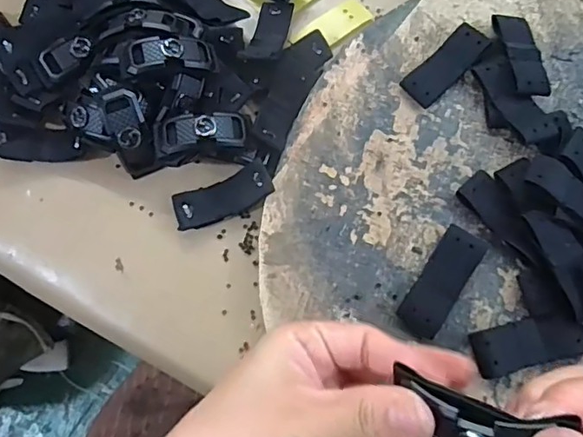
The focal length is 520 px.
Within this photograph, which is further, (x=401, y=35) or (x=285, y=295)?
(x=401, y=35)

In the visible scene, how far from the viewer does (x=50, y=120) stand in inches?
14.66

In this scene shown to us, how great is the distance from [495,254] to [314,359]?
0.149 meters

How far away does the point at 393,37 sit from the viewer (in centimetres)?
36.8

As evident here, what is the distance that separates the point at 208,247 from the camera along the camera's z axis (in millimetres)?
350

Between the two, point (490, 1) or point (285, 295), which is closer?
point (285, 295)

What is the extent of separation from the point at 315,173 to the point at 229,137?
0.200 ft

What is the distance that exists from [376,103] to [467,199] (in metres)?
0.088

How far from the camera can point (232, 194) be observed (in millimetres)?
346

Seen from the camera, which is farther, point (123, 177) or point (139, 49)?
point (123, 177)

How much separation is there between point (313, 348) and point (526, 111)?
213 millimetres

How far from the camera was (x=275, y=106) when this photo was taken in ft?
1.175

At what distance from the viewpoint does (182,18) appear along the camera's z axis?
0.360 m

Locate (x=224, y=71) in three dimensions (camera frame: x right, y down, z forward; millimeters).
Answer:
(-47, -103, 355)

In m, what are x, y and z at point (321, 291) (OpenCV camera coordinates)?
(0.018, 0.043, 0.330)

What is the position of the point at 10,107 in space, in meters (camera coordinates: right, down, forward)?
(-0.193, -0.077, 0.351)

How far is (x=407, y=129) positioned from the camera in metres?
0.352

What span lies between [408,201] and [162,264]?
0.165 meters

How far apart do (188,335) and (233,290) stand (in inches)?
1.51

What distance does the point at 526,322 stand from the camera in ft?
1.048

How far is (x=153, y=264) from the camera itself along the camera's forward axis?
0.349 metres
